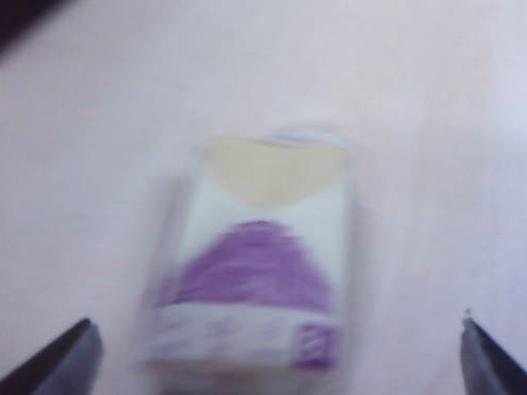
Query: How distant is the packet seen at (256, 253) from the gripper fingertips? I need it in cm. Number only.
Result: 4.3
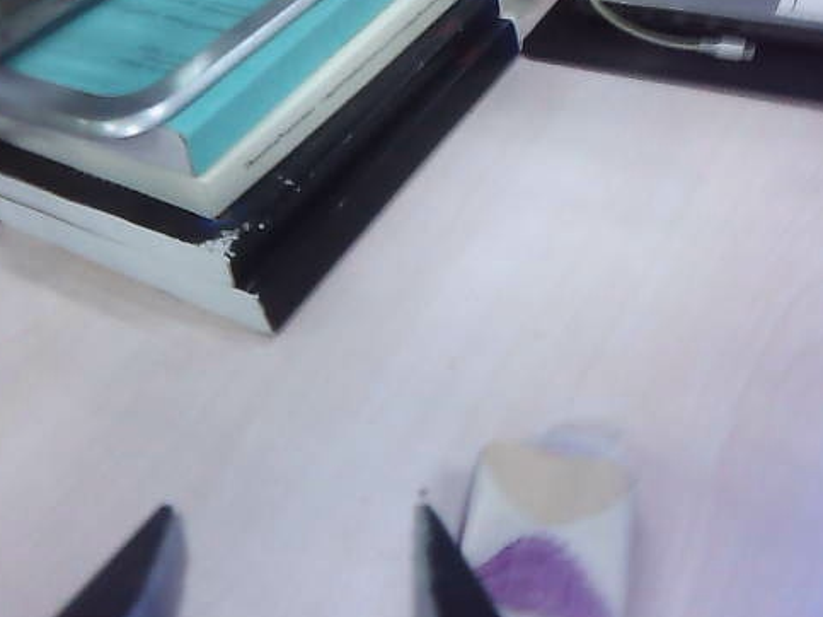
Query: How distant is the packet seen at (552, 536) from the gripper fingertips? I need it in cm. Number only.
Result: 17.9
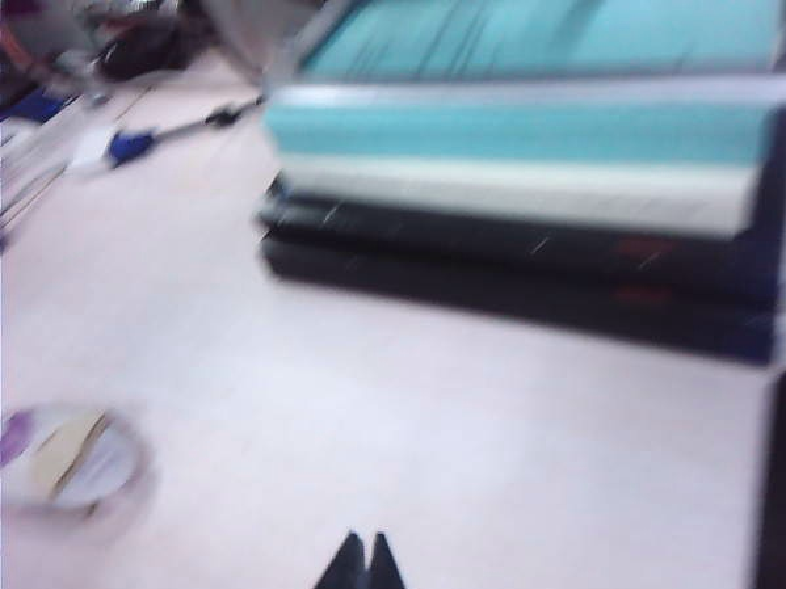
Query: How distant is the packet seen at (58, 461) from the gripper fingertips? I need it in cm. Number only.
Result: 27.3
